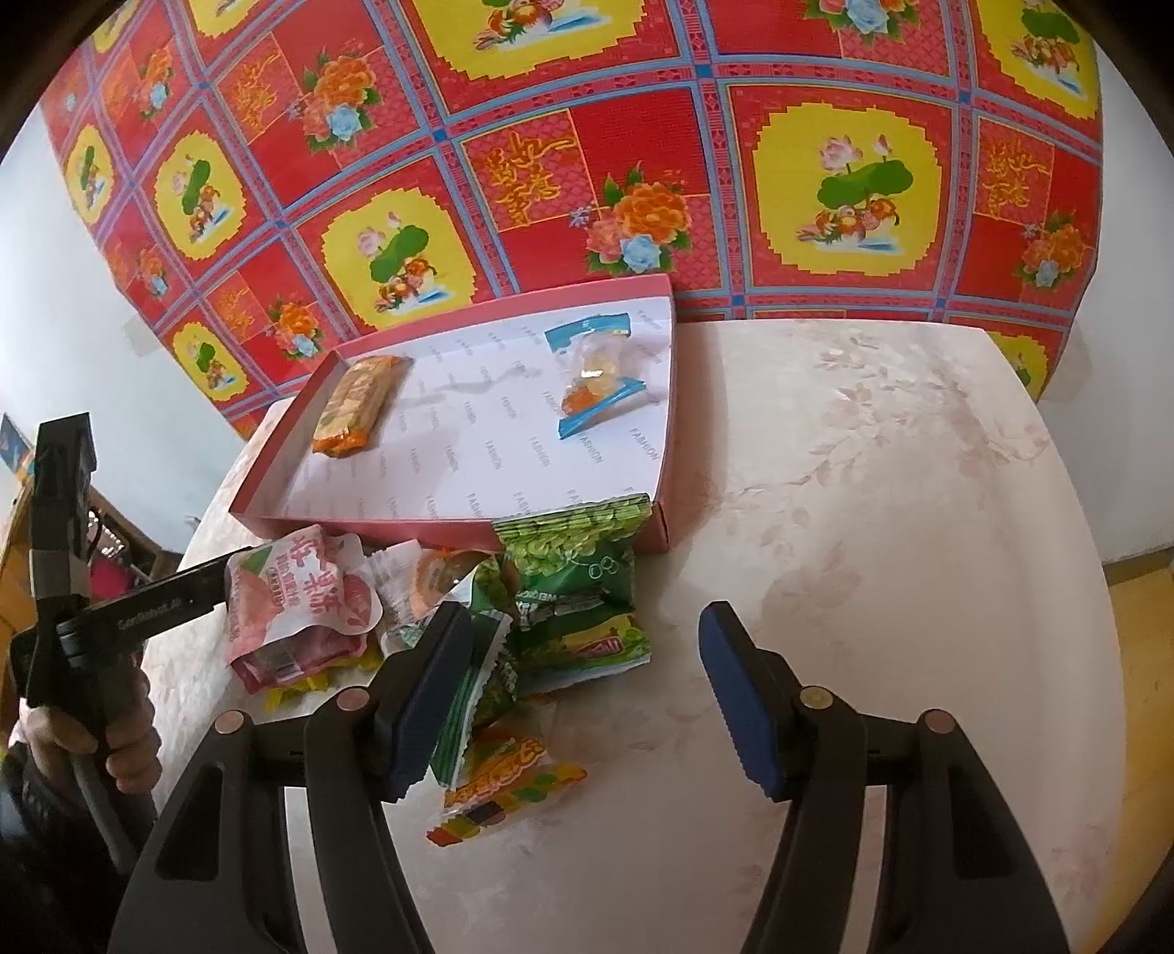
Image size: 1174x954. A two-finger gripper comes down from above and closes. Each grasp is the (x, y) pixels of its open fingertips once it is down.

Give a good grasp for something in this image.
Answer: [[552, 385], [655, 361]]

